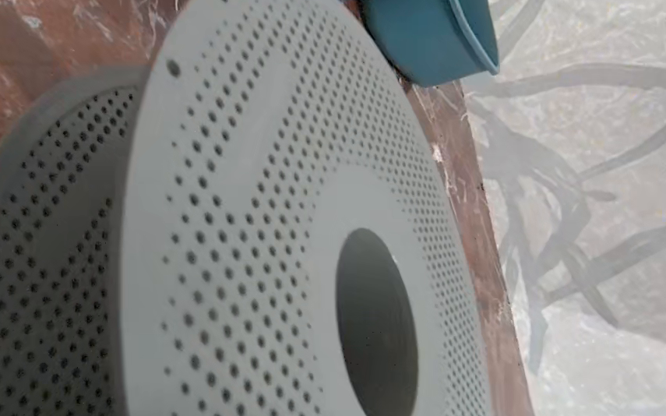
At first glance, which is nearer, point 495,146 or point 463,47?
point 463,47

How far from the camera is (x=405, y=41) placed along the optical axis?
0.427 m

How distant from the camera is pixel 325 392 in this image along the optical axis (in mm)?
119

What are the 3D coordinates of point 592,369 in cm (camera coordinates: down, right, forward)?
(18.0, 29.3, 70.3)

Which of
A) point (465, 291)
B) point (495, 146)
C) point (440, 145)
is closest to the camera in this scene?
point (465, 291)

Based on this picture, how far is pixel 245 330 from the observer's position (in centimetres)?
9.7

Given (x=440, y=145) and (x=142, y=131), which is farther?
(x=440, y=145)

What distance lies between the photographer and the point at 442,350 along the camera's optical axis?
194 millimetres

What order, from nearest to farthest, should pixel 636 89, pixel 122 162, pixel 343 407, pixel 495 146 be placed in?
pixel 122 162 < pixel 343 407 < pixel 636 89 < pixel 495 146

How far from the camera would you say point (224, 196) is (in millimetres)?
101

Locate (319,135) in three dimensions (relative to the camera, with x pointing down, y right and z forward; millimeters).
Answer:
(-18, -5, 145)

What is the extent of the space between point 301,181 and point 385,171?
0.058 metres

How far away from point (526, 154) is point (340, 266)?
0.645 meters

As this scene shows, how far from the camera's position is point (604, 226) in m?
0.709

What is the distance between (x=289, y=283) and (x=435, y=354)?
0.300 ft

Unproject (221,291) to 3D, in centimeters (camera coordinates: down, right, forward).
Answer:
(1.4, -2.1, 9.4)

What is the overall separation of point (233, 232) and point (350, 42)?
0.333 ft

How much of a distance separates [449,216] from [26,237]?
171 millimetres

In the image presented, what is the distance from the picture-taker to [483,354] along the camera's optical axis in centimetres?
23.9

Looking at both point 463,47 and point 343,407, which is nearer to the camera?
point 343,407

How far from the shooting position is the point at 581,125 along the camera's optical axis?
0.729 metres

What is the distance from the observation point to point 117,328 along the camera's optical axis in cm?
7.1

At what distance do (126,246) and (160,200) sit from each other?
1.1 centimetres
